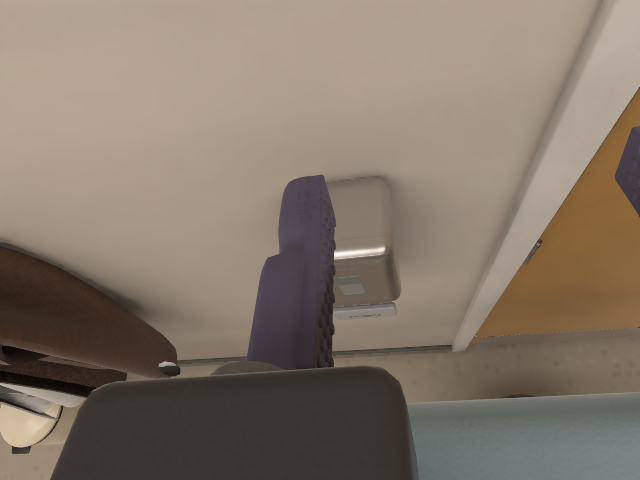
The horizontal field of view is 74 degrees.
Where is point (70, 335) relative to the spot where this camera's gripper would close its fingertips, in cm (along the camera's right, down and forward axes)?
(-38.8, 15.9, 53.9)

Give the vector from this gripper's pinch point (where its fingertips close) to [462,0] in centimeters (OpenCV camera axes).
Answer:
(8.4, -13.4, 14.3)

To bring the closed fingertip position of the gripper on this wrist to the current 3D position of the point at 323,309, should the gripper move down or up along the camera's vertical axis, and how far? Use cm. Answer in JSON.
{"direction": "down", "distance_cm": 2.7}

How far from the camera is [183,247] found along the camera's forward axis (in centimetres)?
61.9

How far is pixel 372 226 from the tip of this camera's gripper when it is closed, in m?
0.302

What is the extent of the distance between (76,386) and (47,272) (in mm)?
281

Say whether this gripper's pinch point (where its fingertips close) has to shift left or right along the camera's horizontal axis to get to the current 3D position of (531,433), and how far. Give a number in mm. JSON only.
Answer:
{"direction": "right", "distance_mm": 21}

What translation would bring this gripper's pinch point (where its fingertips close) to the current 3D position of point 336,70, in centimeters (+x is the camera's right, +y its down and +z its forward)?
(0.9, -11.1, 19.3)

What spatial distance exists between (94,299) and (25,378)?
6.15 inches

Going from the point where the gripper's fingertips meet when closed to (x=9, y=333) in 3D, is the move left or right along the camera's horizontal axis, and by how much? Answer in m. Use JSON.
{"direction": "left", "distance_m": 0.409}

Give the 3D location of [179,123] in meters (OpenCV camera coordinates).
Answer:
(-0.119, -0.099, 0.362)

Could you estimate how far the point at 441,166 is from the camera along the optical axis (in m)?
0.435

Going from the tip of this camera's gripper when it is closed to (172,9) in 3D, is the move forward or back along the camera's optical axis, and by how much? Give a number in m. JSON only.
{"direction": "forward", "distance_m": 0.144}

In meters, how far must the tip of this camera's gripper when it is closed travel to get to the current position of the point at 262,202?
0.387

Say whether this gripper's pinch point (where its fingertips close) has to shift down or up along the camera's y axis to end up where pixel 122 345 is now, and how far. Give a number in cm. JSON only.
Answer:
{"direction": "down", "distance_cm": 20.2}

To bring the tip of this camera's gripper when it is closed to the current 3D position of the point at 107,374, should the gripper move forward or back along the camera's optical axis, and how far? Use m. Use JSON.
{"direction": "forward", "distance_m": 0.736}

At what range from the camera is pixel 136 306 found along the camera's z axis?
36.39 inches

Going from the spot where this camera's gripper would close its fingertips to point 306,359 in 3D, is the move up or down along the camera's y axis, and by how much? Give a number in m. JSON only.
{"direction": "down", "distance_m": 0.034}

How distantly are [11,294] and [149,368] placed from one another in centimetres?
31.6

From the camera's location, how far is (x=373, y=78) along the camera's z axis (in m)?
0.319
